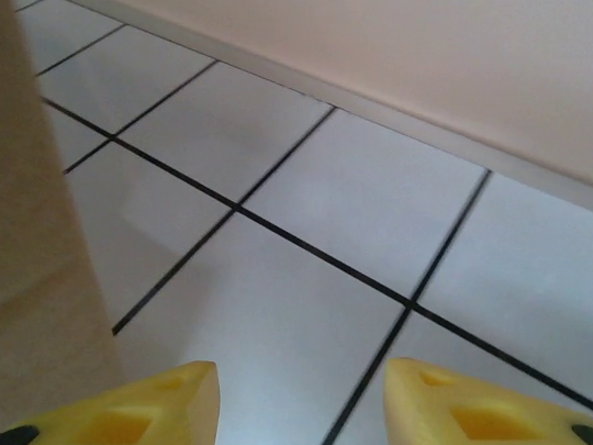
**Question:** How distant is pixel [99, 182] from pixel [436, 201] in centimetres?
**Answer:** 18.5 cm

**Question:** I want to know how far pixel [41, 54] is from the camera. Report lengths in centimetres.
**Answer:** 32.5 cm

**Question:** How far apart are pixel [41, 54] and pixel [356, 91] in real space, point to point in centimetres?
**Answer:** 24.1 cm

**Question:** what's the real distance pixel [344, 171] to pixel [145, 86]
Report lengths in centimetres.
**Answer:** 15.6 cm

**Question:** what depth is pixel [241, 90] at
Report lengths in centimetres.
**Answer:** 28.8 cm

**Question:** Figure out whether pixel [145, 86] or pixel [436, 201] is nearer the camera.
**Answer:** pixel [436, 201]

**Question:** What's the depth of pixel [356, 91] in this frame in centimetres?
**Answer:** 28.2 cm

